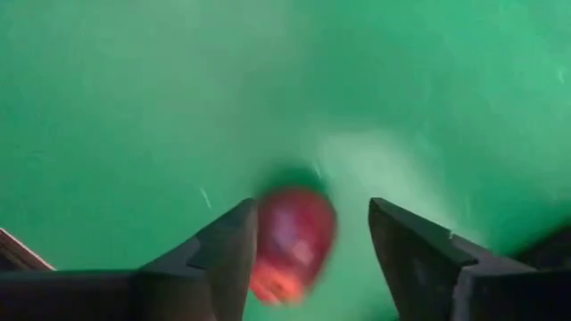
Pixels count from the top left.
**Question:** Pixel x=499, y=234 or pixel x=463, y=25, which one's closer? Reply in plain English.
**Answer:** Pixel x=463, y=25 sits closer.

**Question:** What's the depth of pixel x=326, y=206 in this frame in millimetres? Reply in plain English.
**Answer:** That's 189mm.

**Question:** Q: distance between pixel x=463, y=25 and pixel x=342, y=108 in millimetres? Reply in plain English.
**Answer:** That's roughly 92mm.

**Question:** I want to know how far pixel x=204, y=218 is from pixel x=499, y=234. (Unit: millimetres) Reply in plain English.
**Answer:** approx 236mm

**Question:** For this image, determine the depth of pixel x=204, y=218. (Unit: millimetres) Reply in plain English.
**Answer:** Roughly 244mm from the viewpoint.

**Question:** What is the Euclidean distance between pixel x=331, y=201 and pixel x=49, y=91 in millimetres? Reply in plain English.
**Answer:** I'd say 235mm.

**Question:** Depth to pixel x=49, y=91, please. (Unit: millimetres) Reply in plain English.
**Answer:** 221mm, roughly.

